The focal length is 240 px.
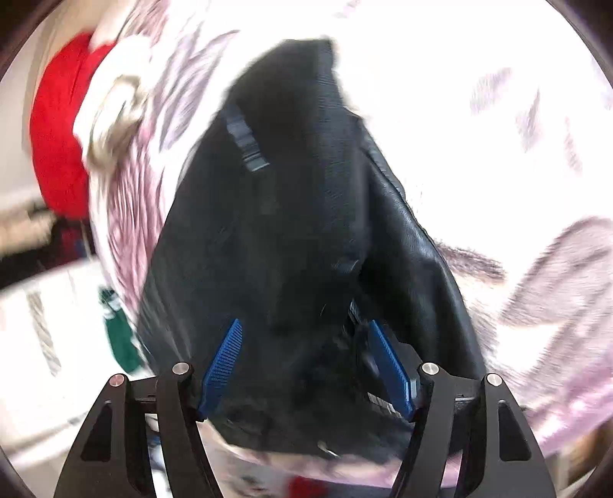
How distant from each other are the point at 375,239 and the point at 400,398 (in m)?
0.079

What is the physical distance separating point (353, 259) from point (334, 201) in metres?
0.033

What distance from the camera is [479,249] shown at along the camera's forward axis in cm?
11.0

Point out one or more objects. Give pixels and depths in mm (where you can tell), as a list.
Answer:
- red garment (57, 145)
- green garment (122, 337)
- jacket (290, 229): 138 mm

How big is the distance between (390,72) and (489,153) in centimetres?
7.7

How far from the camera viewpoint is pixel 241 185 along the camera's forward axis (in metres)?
0.152

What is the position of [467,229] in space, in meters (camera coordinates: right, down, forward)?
(0.093, -0.018, 0.112)

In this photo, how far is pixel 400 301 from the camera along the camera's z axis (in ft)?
0.385

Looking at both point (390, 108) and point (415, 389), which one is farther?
point (390, 108)

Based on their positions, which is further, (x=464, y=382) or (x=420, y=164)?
(x=420, y=164)

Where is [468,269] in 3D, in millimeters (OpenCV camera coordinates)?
(96, 5, 116)

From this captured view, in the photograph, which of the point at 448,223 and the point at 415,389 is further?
the point at 448,223

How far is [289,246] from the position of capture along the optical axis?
5.55 inches

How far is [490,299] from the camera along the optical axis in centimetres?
11.0

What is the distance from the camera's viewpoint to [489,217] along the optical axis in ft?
0.336

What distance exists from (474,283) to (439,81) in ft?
0.402

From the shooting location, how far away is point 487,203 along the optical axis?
0.331 feet

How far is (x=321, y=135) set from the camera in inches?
4.66
